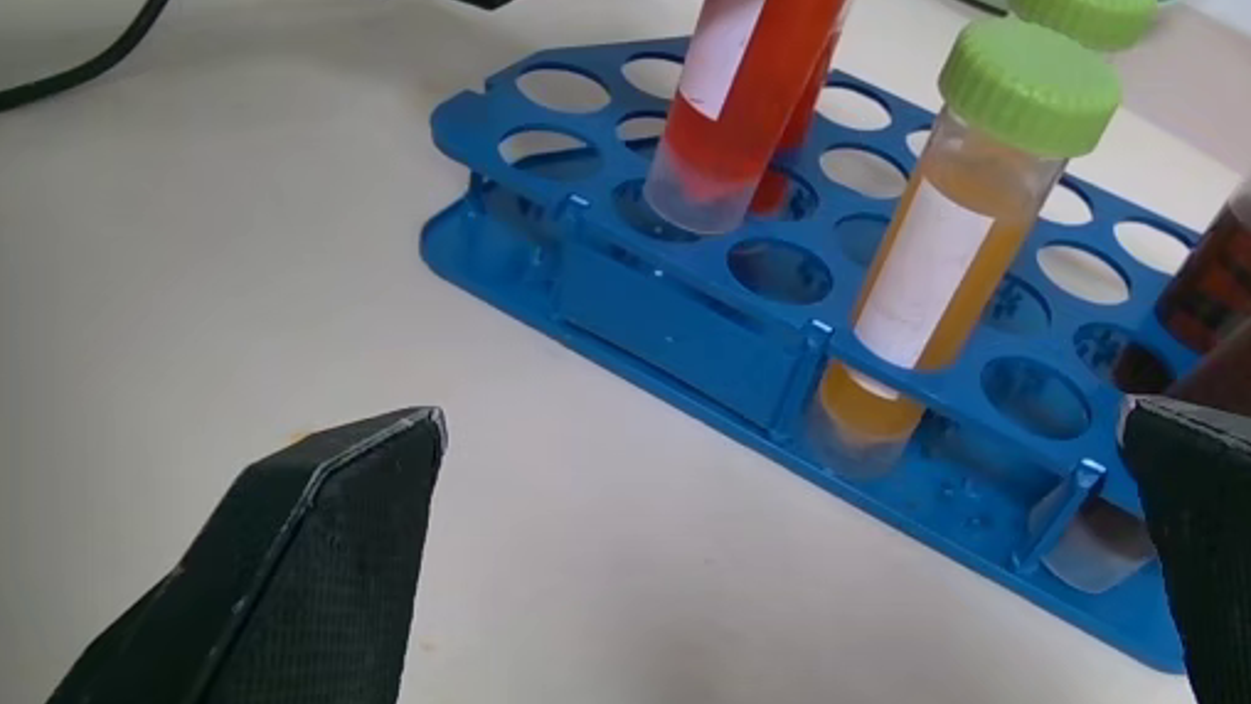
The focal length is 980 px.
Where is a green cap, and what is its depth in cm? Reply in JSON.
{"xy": [1018, 82], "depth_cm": 17.8}
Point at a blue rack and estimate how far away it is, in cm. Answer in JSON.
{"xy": [730, 323], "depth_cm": 24.0}
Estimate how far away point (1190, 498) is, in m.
0.087
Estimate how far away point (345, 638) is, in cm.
7.4
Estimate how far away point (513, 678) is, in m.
0.202
